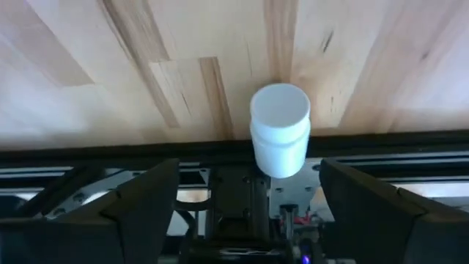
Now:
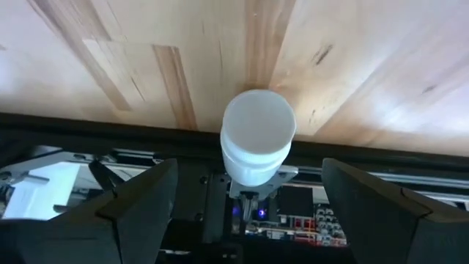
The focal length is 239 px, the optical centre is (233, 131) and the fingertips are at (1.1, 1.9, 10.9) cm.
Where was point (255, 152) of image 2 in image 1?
[279, 126]
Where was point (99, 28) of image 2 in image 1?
[161, 50]
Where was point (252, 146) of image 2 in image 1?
[276, 123]
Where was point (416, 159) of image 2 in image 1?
[444, 137]
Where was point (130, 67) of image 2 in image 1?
[182, 83]
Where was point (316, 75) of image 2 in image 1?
[326, 60]
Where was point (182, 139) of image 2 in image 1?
[222, 147]
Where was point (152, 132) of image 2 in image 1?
[197, 145]
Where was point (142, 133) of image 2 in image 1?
[188, 148]
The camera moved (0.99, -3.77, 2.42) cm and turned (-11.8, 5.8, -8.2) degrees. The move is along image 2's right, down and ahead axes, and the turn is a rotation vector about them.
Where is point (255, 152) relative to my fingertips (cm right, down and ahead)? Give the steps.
Match in image 1: (279, 126)
Lens distortion: small
Without the rotation = (279, 126) rotated by (11.8, -5.8, 8.2) degrees = (259, 81)
Disparity in y = 81 − 152 = -71 px
Pixels from centre = 81 − 131 = -50 px
Depth = (focal length × move down − pixels from centre × move ahead) / disparity = (239 × (-3.77) − (-50) × 2.42) / (-71) = (-901.03 − (-121)) / (-71) = -780.03 / (-71) = 11.0 cm
Right of the camera = (x − centre x) × depth / focal length = (255 − 233) × 11.0 / 239 = 1.0 cm
Down from the camera = (y − centre y) × depth / focal length = (152 − 131) × 11.0 / 239 = 1.0 cm
From the fingertips = (right, down, depth) − fingertips = (1.0, 1.0, 11.0) − (1.1, 1.9, 10.9) = (-0.1, -0.9, 0.1) cm
If I closed now, would that point be between the fingertips? yes
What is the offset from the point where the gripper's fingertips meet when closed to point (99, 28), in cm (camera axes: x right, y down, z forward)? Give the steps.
Match in image 1: (161, 50)
Lens distortion: small
Without the rotation = (161, 50) rotated by (11.8, -5.8, 8.2) degrees = (142, -27)
Disparity in y = -27 − 28 = -55 px
Pixels from centre = -27 − 131 = -158 px
Depth = (focal length × move down − pixels from centre × move ahead) / disparity = (239 × (-3.77) − (-158) × 2.42) / (-55) = (-901.03 − (-382.36)) / (-55) = -518.67 / (-55) = 9.4 cm
Right of the camera = (x − centre x) × depth / focal length = (99 − 233) × 9.4 / 239 = -5.3 cm
Down from the camera = (y − centre y) × depth / focal length = (28 − 131) × 9.4 / 239 = -4.1 cm
From the fingertips = (right, down, depth) − fingertips = (-5.3, -4.1, 9.4) − (1.1, 1.9, 10.9) = (-6.4, -6.0, -1.5) cm
If I closed now, would that point be between the fingertips? no
